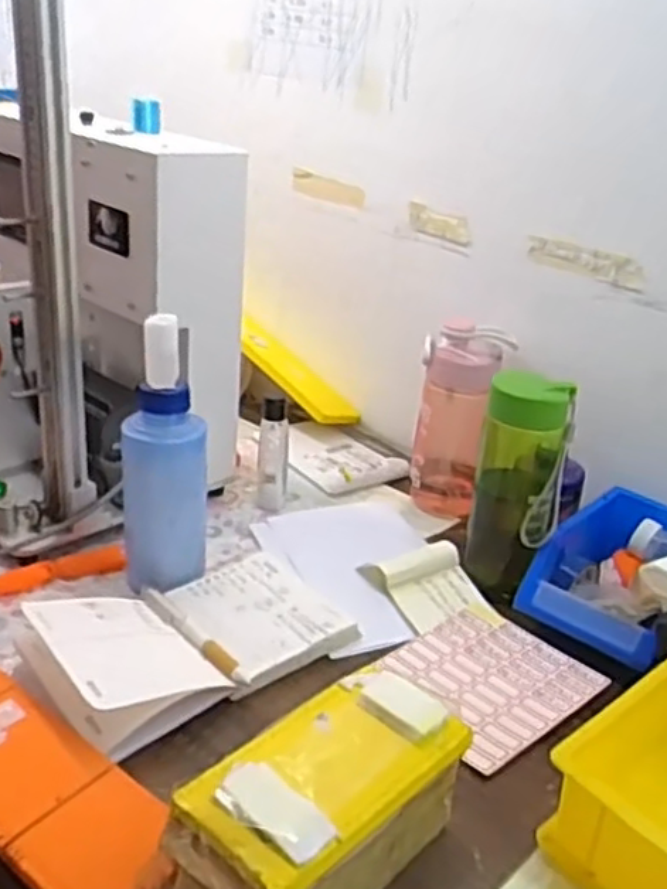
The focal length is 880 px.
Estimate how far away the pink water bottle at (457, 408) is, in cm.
90.0
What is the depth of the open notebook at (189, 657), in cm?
66.3
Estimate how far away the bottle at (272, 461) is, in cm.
87.5
